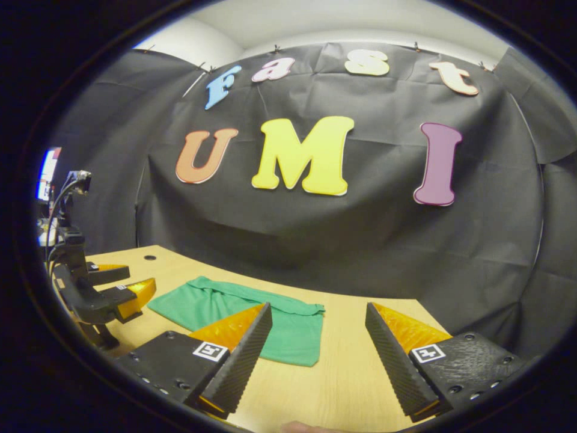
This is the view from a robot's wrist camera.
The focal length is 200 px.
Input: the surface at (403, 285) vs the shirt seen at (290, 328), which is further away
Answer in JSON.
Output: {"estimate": "surface at (403, 285)"}
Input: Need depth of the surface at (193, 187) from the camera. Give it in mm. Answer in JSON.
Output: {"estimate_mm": 756}
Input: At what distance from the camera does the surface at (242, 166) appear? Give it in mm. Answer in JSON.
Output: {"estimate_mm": 712}
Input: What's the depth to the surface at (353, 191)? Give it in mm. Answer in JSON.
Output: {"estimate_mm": 553}
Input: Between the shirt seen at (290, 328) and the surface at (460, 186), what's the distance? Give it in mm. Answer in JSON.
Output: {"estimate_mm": 664}
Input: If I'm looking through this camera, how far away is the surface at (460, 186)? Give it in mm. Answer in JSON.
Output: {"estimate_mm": 408}
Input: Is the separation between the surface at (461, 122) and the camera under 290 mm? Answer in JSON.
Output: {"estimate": false}
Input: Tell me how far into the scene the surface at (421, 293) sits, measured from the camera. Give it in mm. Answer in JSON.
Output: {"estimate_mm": 484}
